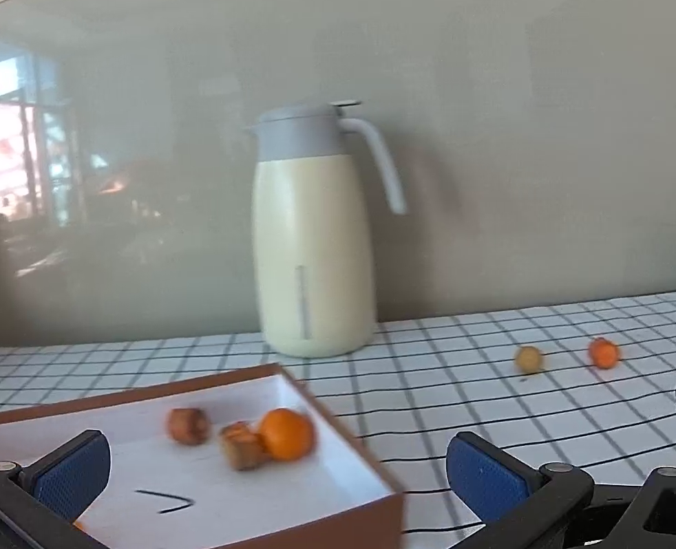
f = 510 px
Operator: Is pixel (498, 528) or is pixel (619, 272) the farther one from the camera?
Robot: pixel (619, 272)
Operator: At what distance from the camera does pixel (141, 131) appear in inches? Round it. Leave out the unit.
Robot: 25
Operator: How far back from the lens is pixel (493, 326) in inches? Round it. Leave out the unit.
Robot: 24
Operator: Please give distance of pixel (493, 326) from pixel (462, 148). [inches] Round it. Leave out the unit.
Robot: 9
